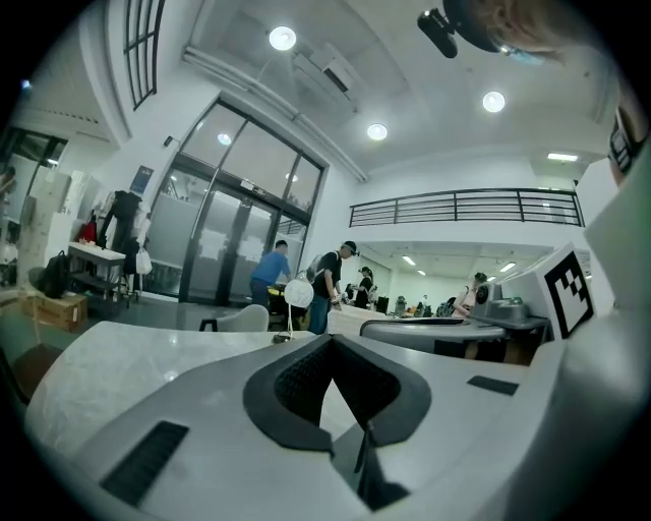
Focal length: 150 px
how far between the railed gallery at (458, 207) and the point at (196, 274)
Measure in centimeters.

Best guess: 565.9 cm.

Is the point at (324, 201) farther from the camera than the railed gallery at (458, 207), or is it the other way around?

That would be the point at (324, 201).

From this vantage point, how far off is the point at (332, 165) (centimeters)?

About 428.9 cm.

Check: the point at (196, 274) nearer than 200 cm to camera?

No

